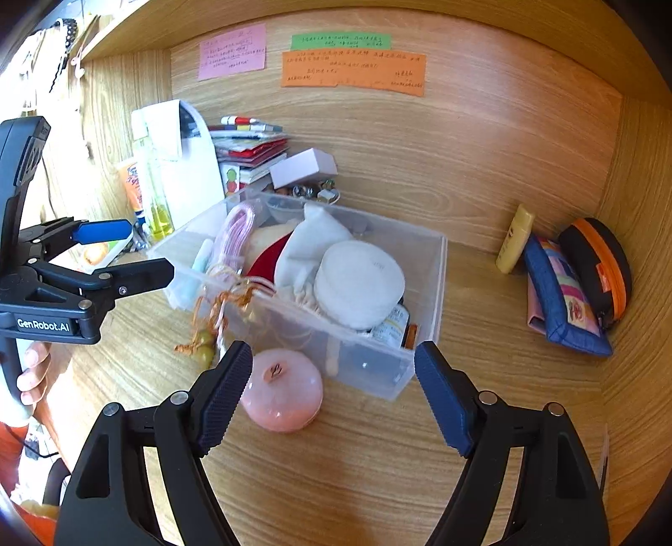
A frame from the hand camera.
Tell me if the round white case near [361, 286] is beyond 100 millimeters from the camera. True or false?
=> true
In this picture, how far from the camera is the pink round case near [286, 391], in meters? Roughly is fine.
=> It's roughly 0.15 meters from the lens.
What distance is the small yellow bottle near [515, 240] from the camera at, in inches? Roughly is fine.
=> Its depth is about 11 inches.
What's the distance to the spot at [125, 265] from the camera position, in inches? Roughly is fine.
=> Approximately 4 inches.
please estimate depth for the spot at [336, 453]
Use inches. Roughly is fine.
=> The depth is 6 inches.
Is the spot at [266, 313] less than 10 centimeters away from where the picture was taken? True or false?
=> false
